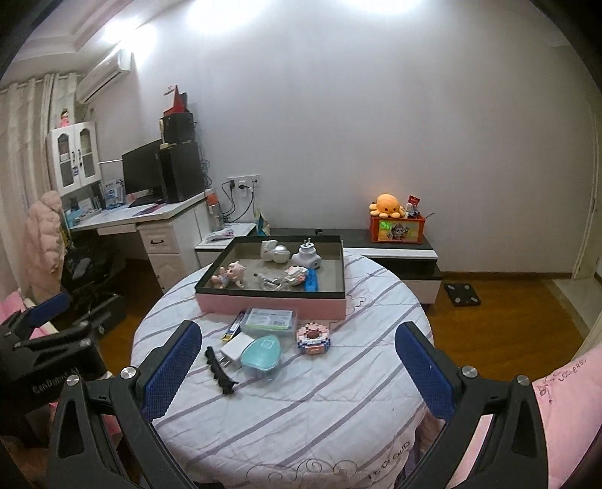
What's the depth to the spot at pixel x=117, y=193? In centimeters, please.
roughly 169.0 cm

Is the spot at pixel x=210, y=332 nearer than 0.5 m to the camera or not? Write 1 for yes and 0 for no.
1

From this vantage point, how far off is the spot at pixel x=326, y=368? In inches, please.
roughly 11.9 in

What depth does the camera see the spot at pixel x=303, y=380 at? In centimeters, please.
roughly 28.6 cm

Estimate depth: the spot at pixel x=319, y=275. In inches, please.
roughly 20.2 in

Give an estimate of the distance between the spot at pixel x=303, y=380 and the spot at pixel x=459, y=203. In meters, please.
roughly 1.609 m

